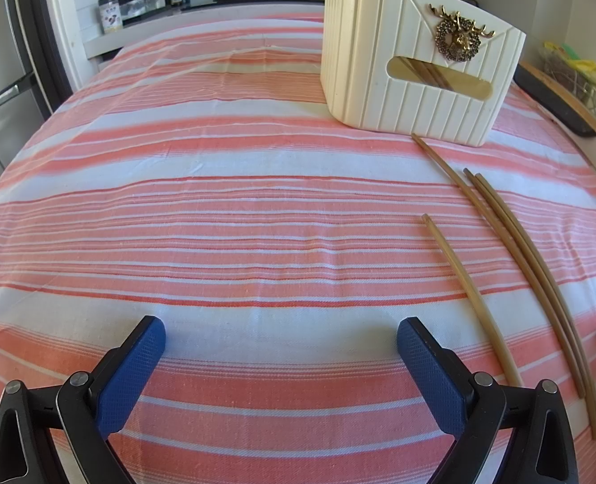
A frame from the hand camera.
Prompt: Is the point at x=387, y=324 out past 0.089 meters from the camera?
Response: Yep.

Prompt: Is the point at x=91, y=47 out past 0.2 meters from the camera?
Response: Yep.

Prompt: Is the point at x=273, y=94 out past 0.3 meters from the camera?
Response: Nope.

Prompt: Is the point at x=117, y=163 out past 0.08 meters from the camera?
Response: Yep.

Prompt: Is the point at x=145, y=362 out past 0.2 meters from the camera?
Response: Nope.

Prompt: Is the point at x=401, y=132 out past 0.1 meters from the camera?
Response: Yep.

